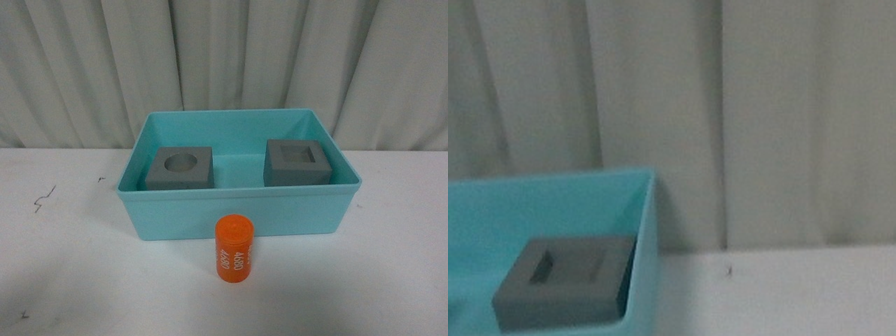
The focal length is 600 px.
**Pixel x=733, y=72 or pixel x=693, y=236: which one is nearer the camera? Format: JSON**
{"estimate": "pixel x=733, y=72"}

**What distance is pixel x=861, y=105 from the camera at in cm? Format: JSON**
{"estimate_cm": 54.0}

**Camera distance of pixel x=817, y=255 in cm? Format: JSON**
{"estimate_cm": 59.2}

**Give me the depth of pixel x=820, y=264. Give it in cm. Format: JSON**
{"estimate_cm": 57.7}

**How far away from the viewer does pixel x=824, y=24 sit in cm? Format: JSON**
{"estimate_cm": 50.3}

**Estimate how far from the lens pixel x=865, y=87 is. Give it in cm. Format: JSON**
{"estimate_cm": 53.2}

